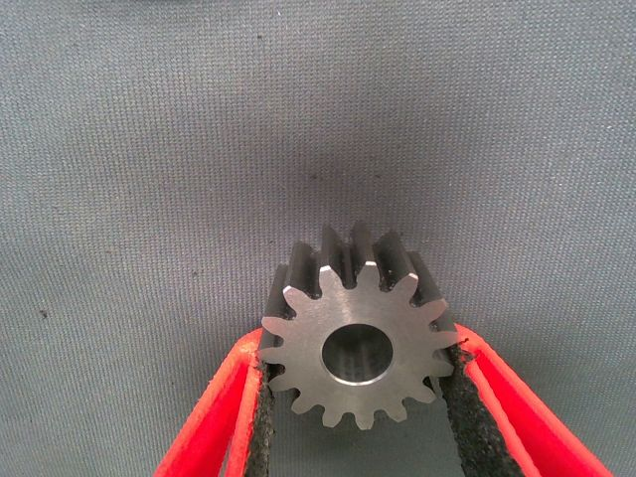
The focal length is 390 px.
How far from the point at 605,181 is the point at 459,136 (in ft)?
0.122

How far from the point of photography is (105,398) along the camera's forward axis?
113 millimetres

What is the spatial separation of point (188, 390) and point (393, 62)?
10.3cm

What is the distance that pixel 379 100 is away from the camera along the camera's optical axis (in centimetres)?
8.4

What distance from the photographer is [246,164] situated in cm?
8.9

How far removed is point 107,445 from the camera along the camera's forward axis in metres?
0.119

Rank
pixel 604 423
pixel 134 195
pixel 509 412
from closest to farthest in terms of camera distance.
1. pixel 509 412
2. pixel 134 195
3. pixel 604 423

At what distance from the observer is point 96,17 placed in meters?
0.079

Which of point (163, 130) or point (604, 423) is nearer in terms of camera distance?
point (163, 130)

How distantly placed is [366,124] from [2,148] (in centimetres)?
8.5

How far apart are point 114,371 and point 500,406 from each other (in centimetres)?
10.1

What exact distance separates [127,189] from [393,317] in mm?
69

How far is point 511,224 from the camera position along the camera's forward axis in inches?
3.67

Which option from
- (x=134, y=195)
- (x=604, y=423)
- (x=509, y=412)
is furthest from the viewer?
(x=604, y=423)

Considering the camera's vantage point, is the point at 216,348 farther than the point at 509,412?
Yes

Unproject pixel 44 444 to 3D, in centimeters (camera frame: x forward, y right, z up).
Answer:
(12.0, -8.7, -6.3)

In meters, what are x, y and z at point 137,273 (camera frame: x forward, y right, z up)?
(0.099, -0.048, -0.007)

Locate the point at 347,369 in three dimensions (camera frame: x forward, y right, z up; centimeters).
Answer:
(8.4, 0.6, -2.7)

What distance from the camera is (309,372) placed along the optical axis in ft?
0.262

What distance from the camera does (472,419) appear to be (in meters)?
0.077

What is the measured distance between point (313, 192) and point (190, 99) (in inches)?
1.35

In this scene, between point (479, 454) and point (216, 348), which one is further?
point (216, 348)

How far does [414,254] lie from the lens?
0.092 m
